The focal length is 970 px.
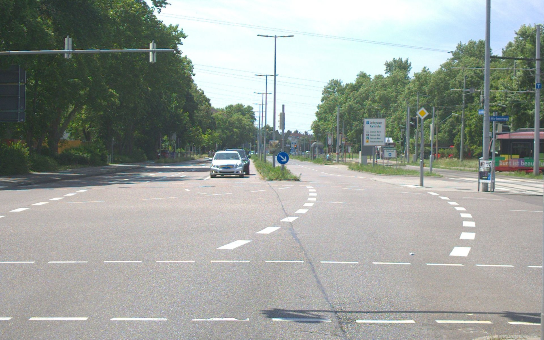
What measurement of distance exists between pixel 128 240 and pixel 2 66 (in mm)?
33939

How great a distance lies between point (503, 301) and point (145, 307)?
3656 millimetres

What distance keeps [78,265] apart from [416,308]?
4882 millimetres

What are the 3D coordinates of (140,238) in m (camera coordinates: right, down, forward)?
(-2.16, 1.19, 16.25)

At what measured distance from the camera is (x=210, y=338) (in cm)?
768

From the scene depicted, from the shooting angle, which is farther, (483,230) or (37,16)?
(37,16)

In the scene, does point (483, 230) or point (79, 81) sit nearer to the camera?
point (483, 230)

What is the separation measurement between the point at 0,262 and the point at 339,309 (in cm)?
546

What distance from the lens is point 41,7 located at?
43.7m

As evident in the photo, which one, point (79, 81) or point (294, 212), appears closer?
point (294, 212)

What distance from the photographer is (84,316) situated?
863 centimetres

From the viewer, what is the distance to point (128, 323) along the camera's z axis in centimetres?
832

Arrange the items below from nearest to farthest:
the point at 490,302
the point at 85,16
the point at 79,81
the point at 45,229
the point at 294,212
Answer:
the point at 490,302, the point at 45,229, the point at 294,212, the point at 85,16, the point at 79,81

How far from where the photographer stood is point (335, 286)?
422 inches

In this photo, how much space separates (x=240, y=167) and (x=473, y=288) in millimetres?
42069

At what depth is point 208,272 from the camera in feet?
38.2

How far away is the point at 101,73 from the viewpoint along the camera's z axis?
2719 inches

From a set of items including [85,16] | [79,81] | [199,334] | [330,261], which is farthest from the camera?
[79,81]

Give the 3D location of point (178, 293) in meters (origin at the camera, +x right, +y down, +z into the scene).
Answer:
(-0.95, 1.30, 10.00)

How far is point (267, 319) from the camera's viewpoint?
8.61 metres

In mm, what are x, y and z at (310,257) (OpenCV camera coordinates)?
(544, 1234, 13231)

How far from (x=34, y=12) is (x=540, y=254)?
1259 inches

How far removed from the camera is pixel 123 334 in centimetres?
780
